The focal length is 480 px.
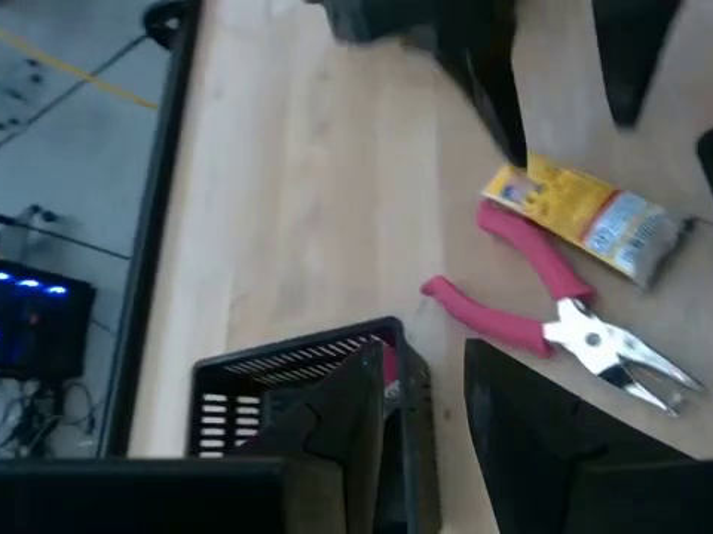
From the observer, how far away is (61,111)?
12.164 ft

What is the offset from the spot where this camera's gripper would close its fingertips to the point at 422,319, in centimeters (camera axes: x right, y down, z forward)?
(2.4, 1.1, 17.1)

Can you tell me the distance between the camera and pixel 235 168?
1.465 feet

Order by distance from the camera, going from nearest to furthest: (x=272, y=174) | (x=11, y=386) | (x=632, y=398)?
1. (x=632, y=398)
2. (x=272, y=174)
3. (x=11, y=386)

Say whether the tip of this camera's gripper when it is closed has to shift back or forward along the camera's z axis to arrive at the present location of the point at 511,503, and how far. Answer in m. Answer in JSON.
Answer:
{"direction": "back", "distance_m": 0.032}

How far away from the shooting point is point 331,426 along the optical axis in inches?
2.62

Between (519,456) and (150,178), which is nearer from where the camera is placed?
(519,456)

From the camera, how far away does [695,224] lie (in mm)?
209

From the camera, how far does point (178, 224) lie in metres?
0.474

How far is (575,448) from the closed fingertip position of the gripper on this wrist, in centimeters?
5.1

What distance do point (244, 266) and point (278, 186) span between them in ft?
0.235

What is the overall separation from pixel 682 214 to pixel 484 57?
0.386ft

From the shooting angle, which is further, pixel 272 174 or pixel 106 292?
pixel 106 292

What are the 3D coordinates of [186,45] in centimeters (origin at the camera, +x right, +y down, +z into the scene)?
(-19.6, -25.6, 56.1)

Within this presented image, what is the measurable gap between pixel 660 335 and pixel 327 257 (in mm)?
209

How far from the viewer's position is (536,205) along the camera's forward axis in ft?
0.779

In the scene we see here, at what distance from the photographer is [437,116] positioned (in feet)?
1.051

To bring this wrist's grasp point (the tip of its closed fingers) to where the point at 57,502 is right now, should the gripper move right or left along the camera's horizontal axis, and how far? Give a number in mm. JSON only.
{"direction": "left", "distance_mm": 37}

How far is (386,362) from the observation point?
0.249 m

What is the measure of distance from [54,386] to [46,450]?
0.300 m

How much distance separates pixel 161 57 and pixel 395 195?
10.294 feet

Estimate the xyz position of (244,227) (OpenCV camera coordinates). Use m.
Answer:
(-0.094, -0.033, 0.410)

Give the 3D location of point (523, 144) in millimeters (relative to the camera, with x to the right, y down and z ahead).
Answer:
(76, -55, 215)

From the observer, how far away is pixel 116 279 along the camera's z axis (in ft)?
7.984

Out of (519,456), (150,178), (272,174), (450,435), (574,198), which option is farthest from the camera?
(150,178)

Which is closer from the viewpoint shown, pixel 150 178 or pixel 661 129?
pixel 661 129

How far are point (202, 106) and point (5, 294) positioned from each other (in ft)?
7.485
